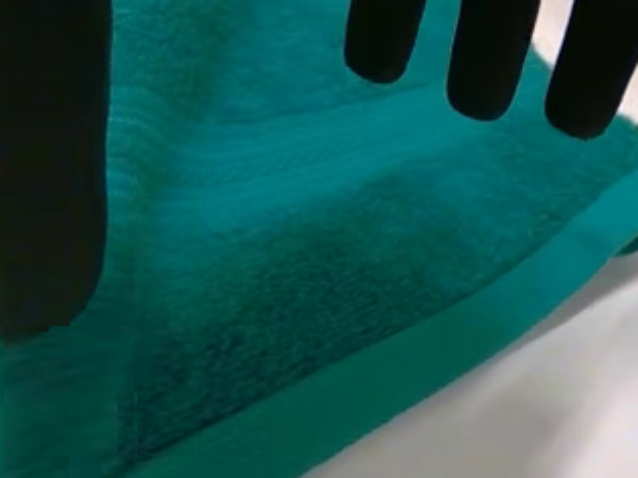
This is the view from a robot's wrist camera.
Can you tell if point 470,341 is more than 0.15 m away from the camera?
yes
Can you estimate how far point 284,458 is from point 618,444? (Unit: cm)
Roughly 10.1 cm.
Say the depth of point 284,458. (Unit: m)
0.162 m from the camera.
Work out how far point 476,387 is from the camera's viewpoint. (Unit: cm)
20.4 cm from the camera.
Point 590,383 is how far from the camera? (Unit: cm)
Depth: 22.5 cm.
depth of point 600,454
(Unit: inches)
I'd say 8.0 in.
